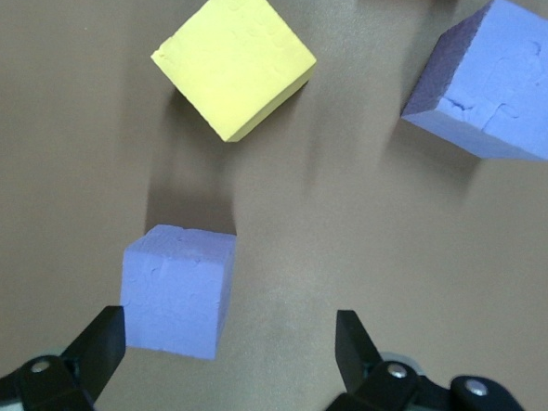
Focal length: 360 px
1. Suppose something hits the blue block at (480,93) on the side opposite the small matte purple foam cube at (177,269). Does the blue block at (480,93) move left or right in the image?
left
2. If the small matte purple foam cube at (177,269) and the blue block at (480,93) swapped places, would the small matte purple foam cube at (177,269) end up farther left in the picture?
no
